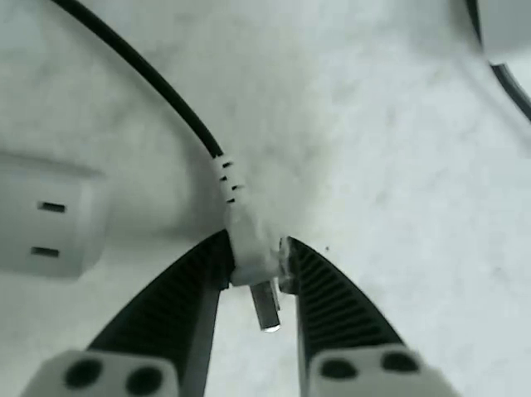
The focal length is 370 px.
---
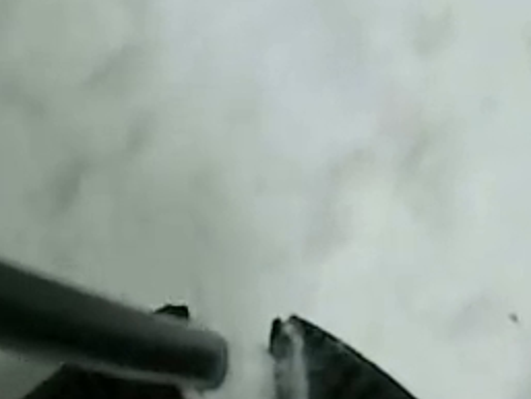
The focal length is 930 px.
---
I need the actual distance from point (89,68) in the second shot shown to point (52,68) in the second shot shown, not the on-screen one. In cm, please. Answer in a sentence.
The direct distance between point (89,68) in the second shot shown and point (52,68) in the second shot shown works out to 0.6 centimeters.
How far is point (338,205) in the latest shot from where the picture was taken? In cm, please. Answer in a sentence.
From where the picture was taken, point (338,205) in the latest shot is about 15.6 centimeters away.
